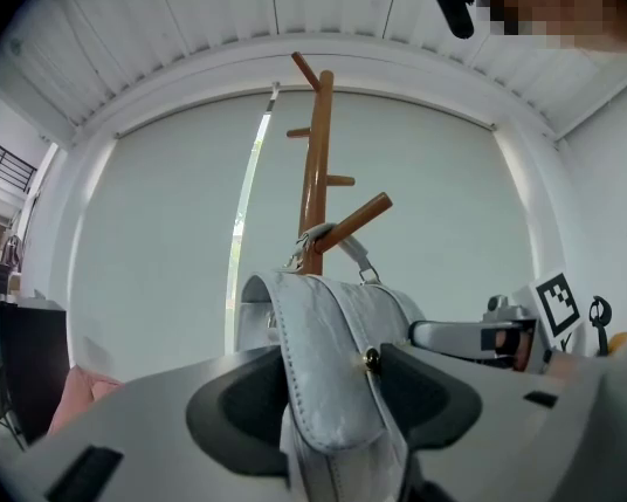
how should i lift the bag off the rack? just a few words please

by its handle, up and off

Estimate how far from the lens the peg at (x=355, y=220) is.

6.8 inches.

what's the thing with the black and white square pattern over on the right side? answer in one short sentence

it's a printed square marker, like the kind used for tracking.

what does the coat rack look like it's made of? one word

wood

